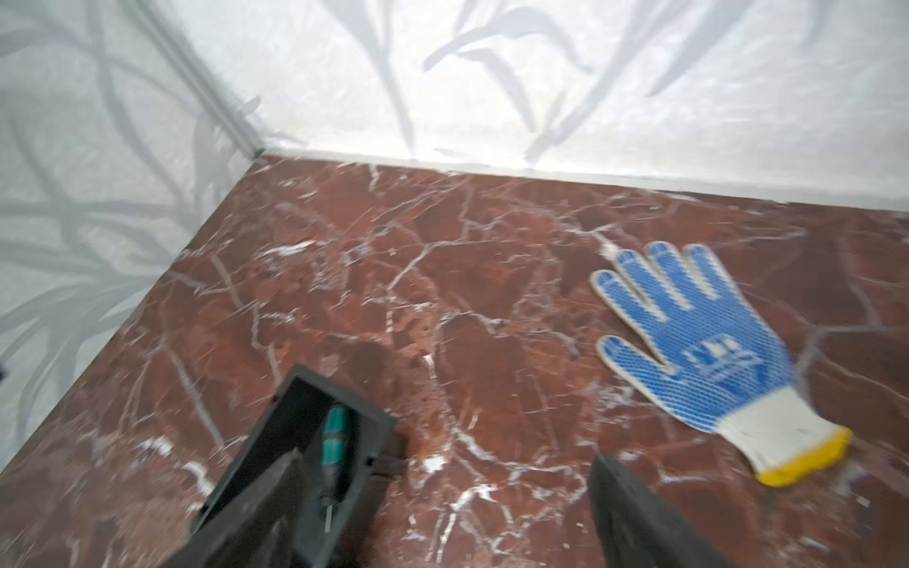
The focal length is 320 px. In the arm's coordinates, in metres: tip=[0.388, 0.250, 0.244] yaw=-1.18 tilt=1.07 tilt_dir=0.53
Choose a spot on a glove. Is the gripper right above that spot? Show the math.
Glove: at (721, 373)
Going straight down, the gripper lands at: (503, 496)
Error right in the picture ~ 0.202 m
Error up in the picture ~ 0.084 m
Picture right, in the arm's axes = (cos(yaw), sin(yaw)) = (cos(-1.18), sin(-1.18)) = (0.381, -0.925)
Picture up, in the arm's axes = (-sin(yaw), cos(yaw)) = (0.925, 0.381)
Move = error right * picture right + error up * picture up = 0.202 * (0.381, -0.925) + 0.084 * (0.925, 0.381) = (0.155, -0.155) m
Target = tip + move = (0.388, 0.250) + (0.155, -0.155) = (0.543, 0.095) m
Length of the move = sqrt(0.155**2 + (-0.155)**2) = 0.219 m
Lined up (within 0.02 m)? 0.219 >= 0.02, so no
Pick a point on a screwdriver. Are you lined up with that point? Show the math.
Screwdriver: at (336, 422)
Going straight down, the gripper lands at: (503, 496)
Error right in the picture ~ -0.160 m
Error up in the picture ~ 0.061 m
Picture right, in the arm's axes = (cos(yaw), sin(yaw)) = (cos(-1.18), sin(-1.18)) = (0.381, -0.925)
Picture up, in the arm's axes = (-sin(yaw), cos(yaw)) = (0.925, 0.381)
Move = error right * picture right + error up * picture up = -0.160 * (0.381, -0.925) + 0.061 * (0.925, 0.381) = (-0.005, 0.171) m
Target = tip + move = (0.388, 0.250) + (-0.005, 0.171) = (0.383, 0.421) m
Length of the move = sqrt((-0.005)**2 + 0.171**2) = 0.171 m
Lined up (within 0.02 m)? 0.171 >= 0.02, so no
